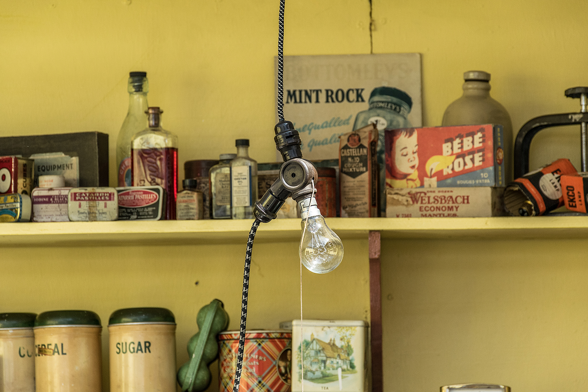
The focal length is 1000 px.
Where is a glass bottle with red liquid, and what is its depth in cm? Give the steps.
Pixel: (156, 159)
Edges: (147, 110), (167, 218)
Size in the image = √((167 - 147)² + (218 - 110)²) = 110 px
True size ≈ 18.7 cm
Depth = focal length · true size / size in the image = 1000 · 18.7 / 110 = 170.0 cm
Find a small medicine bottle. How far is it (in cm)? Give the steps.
Pixel: (243, 182)
Edges: (243, 139), (243, 218)
Size in the image = 218 - 139 = 79 px
True size ≈ 13.3 cm
Depth = focal length · true size / size in the image = 1000 · 13.3 / 79 = 168.4 cm
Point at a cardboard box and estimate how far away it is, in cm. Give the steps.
Pixel: (445, 202)
Edges: (387, 202), (502, 201)
Size in the image = √((502 - 387)² + (202 - 201)²) = 115 px
True size ≈ 19.0 cm
Depth = focal length · true size / size in the image = 1000 · 19.0 / 115 = 165.2 cm
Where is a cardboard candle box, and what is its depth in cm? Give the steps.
Pixel: (445, 157)
Edges: (386, 158), (503, 154)
Size in the image = √((503 - 386)² + (158 - 154)²) = 117 px
True size ≈ 19.3 cm
Depth = focal length · true size / size in the image = 1000 · 19.3 / 117 = 165.0 cm
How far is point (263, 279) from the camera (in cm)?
184.7
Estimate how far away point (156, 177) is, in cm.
169.3
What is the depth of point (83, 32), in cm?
191.9
